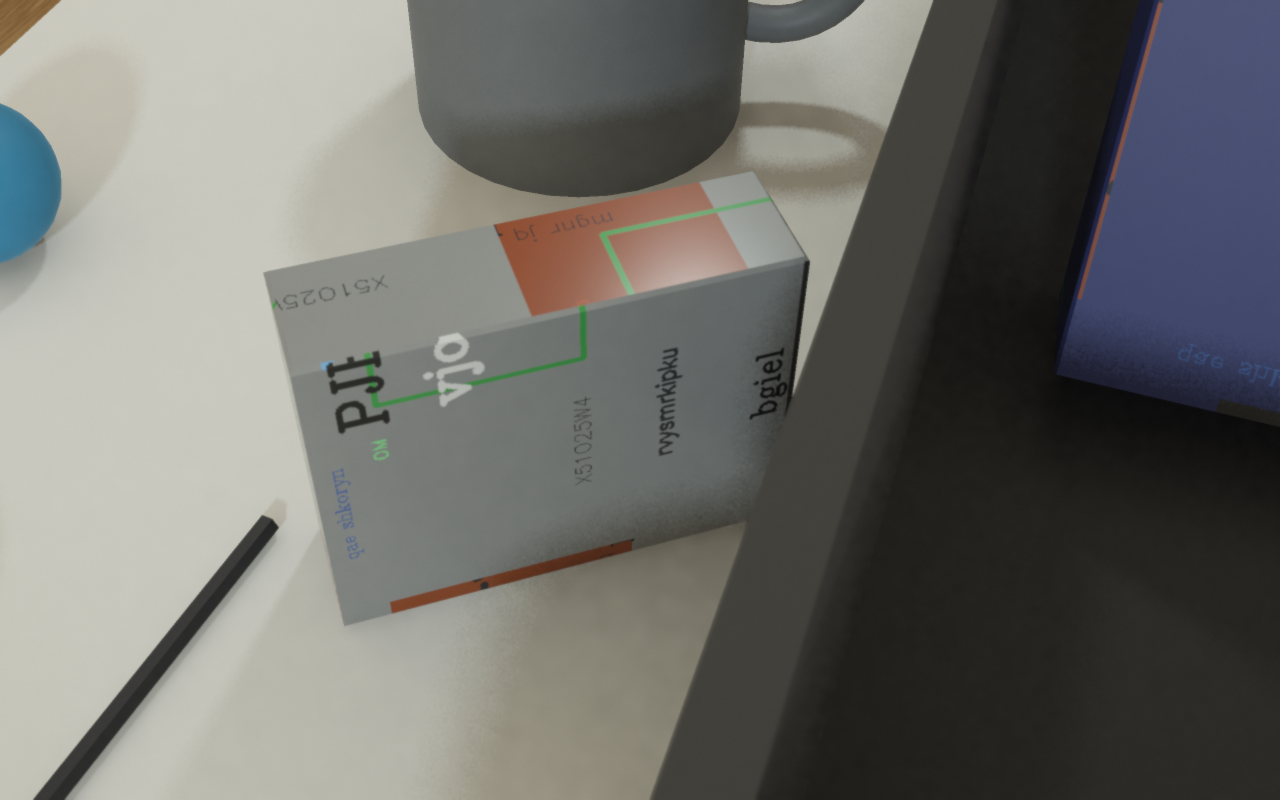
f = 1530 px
Q1. Work out how far the spot at <1163, 331> is from the camera's viewpoint. Give it in m. Tell me briefly.
A1. Close to 0.304 metres.

Q2. Work out how far the spot at <163, 750> is from the camera's viewpoint. Give it in m. Tell me briefly.
A2. Close to 0.285 metres.

Q3. Work out how far the box @ <540, 388> is from the camera's viewpoint. Give it in m. Tell me briefly.
A3. Close to 0.273 metres.

Q4. Work out how far the spot at <1039, 51> is from the camera's viewpoint. Give it in m. Tell me briefly.
A4. Close to 0.438 metres.

Q5. Work out how far the spot at <804, 0> is from the camera's viewpoint. Give it in m. Tell me briefly.
A5. Close to 0.407 metres.

